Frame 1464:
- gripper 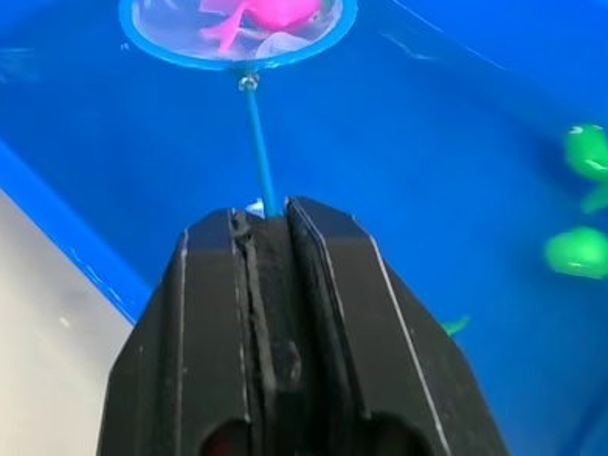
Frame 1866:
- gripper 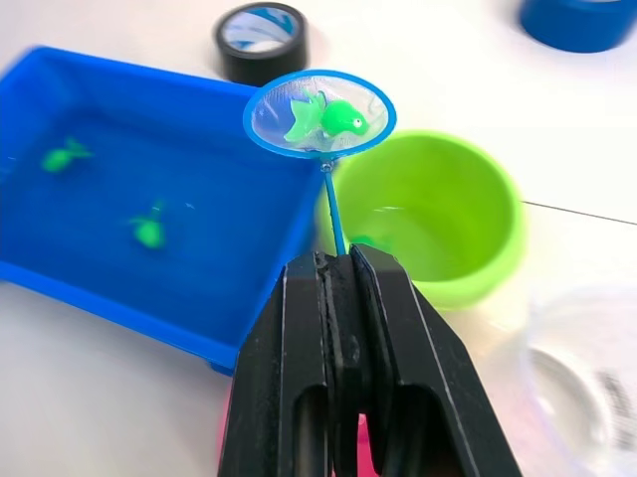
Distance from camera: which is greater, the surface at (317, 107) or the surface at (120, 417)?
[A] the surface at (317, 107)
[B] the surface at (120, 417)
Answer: B
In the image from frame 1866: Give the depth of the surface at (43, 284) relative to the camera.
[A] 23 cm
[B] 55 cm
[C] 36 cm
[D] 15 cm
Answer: A
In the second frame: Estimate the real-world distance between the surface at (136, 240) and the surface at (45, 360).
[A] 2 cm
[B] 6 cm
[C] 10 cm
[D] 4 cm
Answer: C
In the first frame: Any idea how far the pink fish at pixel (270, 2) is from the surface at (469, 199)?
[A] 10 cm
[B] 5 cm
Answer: A
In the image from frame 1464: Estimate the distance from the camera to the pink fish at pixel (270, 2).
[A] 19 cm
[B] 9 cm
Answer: A
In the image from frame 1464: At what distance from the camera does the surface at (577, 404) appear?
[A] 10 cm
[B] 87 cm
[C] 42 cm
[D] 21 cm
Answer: D
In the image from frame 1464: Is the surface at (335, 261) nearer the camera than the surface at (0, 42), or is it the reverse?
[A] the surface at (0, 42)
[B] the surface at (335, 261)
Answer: B
